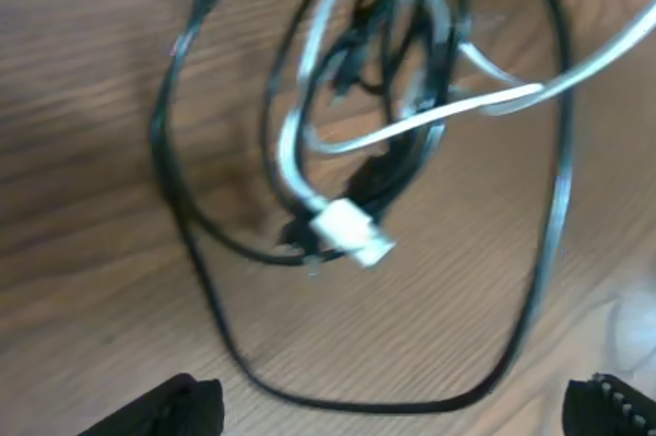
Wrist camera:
Straight-line range from the fingertips to the plug at pixel (340, 224): 7.9 cm.
